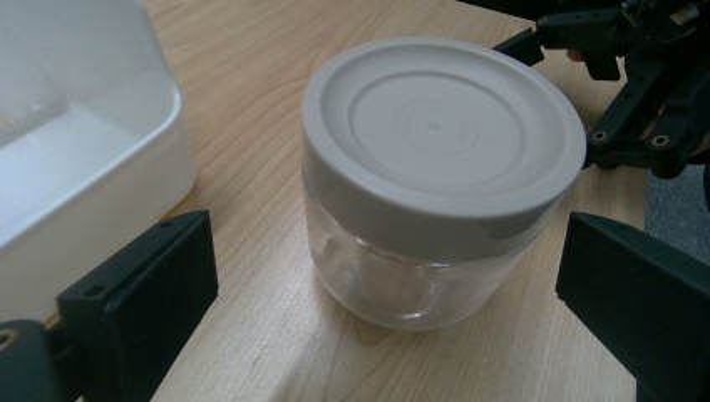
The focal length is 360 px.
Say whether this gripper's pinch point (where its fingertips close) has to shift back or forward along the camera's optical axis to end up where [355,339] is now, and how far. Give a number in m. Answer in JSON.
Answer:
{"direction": "forward", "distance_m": 0.035}

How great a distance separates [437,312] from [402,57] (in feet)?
0.29

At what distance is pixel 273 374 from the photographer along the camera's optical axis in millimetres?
139

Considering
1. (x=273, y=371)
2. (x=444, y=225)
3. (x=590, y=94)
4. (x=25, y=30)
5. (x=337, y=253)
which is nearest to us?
(x=444, y=225)

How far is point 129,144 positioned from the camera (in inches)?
8.10

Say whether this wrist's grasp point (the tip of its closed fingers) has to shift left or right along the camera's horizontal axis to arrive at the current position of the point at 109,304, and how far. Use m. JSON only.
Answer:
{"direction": "left", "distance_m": 0.048}

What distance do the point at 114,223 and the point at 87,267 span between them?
0.068 feet

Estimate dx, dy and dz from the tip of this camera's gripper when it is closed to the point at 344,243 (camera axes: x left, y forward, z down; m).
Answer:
(0.013, -0.005, 0.005)

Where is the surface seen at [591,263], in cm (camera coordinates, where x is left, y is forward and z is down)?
(-5.2, 8.0, 1.4)

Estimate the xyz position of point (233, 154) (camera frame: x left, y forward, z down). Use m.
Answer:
(0.070, 0.210, -0.027)

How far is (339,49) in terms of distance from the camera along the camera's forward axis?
0.29 metres

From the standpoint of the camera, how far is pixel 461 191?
9.3 centimetres

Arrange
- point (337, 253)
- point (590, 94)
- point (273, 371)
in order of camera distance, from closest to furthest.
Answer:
point (337, 253) < point (273, 371) < point (590, 94)

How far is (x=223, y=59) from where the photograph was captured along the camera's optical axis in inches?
10.65

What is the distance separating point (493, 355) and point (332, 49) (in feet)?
0.79

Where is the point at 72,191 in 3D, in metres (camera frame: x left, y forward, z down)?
(0.095, 0.121, -0.003)

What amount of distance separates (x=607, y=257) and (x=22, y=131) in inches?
11.07

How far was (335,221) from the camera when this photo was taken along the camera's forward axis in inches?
4.01

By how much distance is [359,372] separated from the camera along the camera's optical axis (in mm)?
140

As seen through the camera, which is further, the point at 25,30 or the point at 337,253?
the point at 25,30

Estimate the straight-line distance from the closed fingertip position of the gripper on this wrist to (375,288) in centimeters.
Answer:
2.1

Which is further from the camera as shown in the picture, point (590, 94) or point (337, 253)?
point (590, 94)

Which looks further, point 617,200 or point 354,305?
point 617,200

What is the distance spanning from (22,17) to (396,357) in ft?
0.79

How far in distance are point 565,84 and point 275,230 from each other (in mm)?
232

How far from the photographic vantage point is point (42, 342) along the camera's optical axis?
0.05 metres

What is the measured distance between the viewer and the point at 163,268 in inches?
2.69
